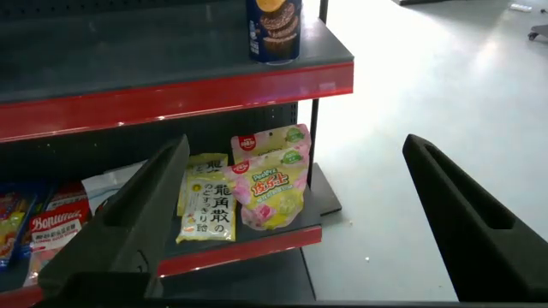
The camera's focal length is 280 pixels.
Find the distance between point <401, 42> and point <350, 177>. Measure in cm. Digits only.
175
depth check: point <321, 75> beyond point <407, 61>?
no
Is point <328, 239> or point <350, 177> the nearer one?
point <328, 239>
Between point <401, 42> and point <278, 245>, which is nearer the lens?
point <278, 245>
